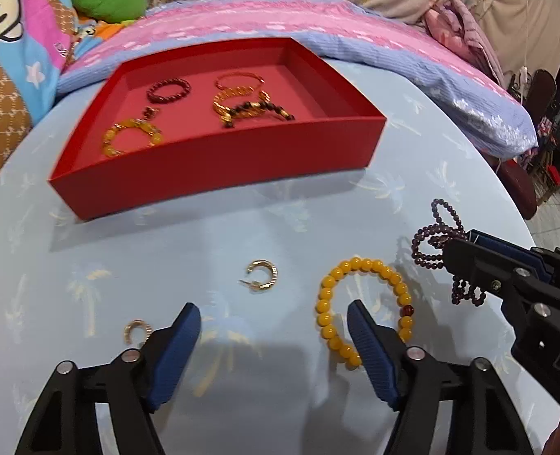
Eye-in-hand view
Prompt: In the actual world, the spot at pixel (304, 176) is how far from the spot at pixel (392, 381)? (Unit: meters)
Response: 0.153 m

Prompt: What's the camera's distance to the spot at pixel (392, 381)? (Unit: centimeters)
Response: 6.2 cm

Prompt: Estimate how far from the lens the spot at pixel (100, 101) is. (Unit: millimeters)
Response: 188 mm

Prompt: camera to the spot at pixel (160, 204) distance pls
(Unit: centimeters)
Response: 16.6 cm

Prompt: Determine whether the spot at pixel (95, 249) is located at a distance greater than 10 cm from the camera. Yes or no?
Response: yes

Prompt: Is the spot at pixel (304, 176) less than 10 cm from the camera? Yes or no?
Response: no

